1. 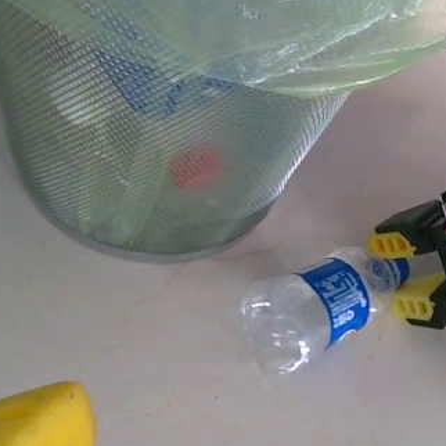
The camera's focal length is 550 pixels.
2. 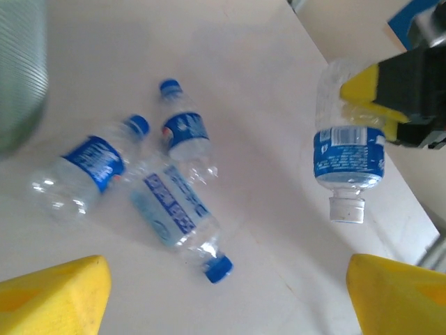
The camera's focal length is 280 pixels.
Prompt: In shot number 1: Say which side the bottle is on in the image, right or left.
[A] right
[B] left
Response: [A] right

